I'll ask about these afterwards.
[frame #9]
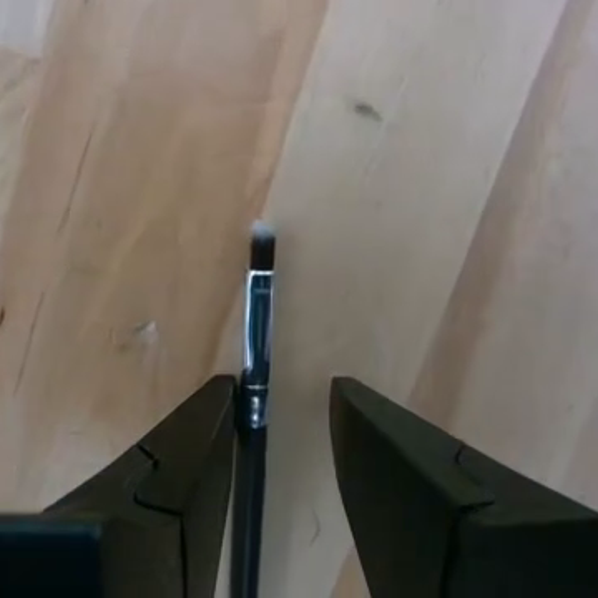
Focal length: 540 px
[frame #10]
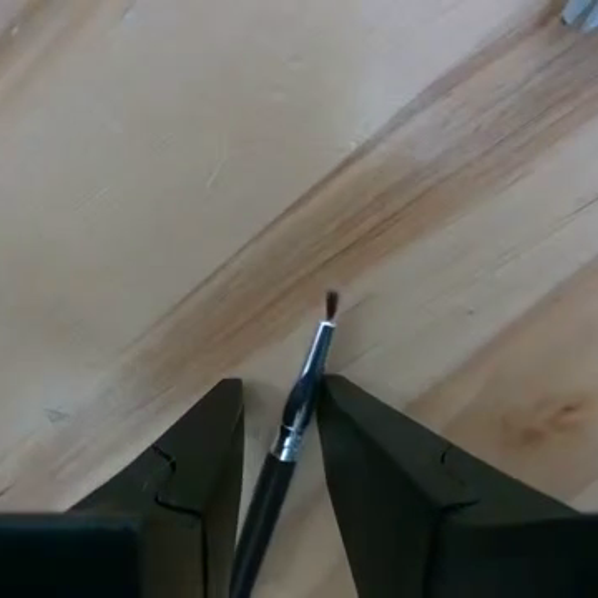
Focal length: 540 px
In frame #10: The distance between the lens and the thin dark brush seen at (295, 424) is eleven centimetres.
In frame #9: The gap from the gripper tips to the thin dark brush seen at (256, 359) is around two centimetres.
